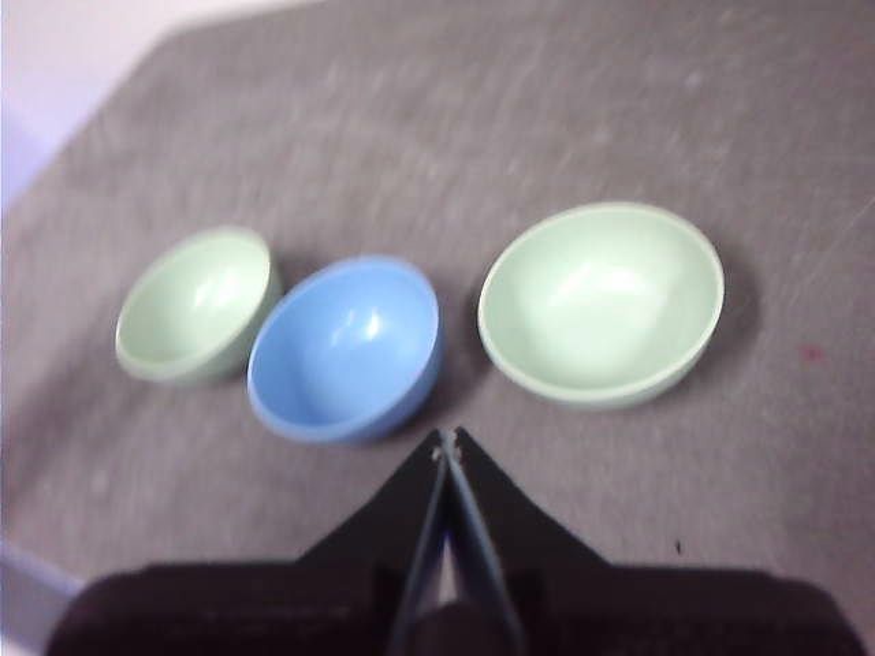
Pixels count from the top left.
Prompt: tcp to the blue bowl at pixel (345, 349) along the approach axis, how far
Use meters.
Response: 0.308

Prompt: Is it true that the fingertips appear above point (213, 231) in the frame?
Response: no

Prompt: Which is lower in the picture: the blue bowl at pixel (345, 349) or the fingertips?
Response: the fingertips

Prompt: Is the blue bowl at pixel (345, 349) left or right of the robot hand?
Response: left

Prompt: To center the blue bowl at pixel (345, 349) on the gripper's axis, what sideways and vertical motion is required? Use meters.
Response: 0.076 to the left, 0.111 down

